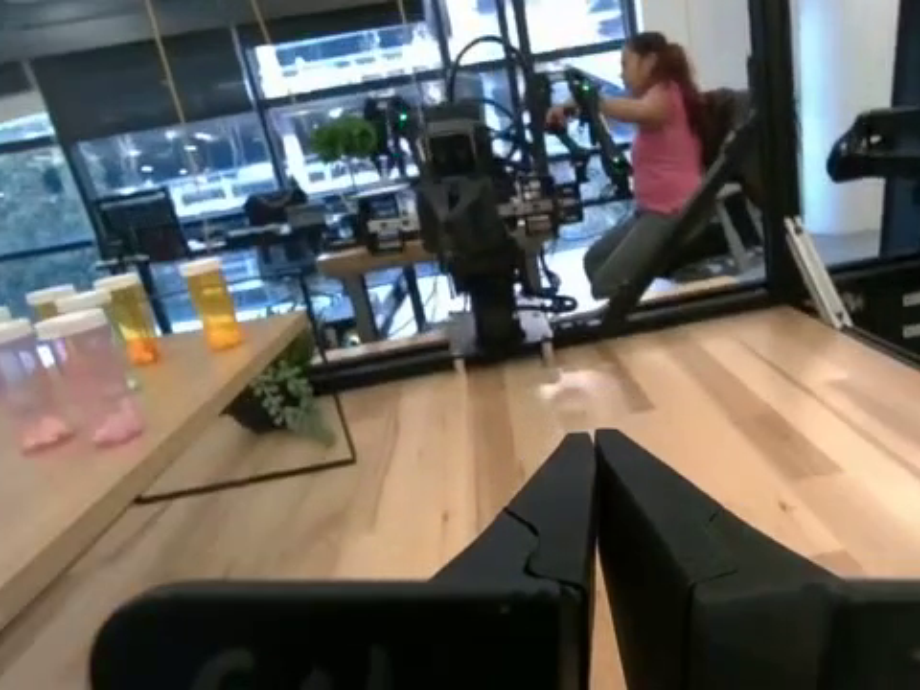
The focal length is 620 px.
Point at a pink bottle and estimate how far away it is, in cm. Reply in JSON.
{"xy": [75, 334], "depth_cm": 30.0}
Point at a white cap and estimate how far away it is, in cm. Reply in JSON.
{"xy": [8, 332], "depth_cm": 28.8}
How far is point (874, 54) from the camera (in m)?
3.676
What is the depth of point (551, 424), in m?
0.573
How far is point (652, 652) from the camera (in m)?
0.070
